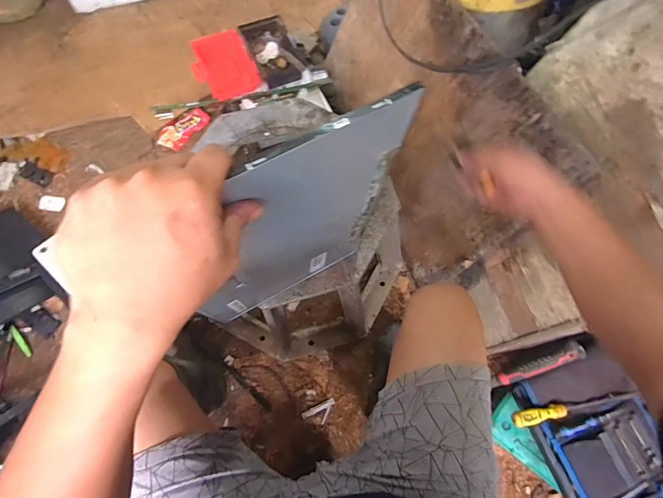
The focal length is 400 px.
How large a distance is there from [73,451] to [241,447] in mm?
351

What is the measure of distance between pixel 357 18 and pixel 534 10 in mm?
422

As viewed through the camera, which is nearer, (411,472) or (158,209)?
(158,209)

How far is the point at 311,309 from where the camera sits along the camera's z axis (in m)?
1.017

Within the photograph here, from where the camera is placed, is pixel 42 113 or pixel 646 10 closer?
pixel 646 10

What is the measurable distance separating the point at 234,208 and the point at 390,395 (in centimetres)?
39.0

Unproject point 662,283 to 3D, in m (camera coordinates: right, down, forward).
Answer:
(0.308, 0.033, 0.370)

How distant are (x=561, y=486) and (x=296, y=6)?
1.533 meters

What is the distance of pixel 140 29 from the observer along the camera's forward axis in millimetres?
1256

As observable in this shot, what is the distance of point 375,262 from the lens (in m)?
1.030

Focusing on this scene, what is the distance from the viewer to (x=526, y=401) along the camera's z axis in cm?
84.2

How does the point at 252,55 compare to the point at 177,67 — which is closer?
the point at 252,55

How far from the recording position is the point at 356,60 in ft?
3.423

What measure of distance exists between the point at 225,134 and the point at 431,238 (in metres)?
0.522

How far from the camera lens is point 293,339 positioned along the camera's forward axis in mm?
959

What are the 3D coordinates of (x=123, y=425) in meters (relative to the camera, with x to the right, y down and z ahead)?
(-0.117, 0.099, 0.223)

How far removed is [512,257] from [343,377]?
471 mm

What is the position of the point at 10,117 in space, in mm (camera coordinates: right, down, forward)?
(-906, -371, 1122)

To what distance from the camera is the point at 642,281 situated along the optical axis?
0.378m

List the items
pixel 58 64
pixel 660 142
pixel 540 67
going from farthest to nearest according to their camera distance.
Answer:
1. pixel 58 64
2. pixel 540 67
3. pixel 660 142

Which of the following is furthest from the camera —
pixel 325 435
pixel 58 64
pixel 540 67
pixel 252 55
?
pixel 58 64

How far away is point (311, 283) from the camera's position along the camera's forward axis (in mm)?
666

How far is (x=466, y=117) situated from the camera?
0.796m
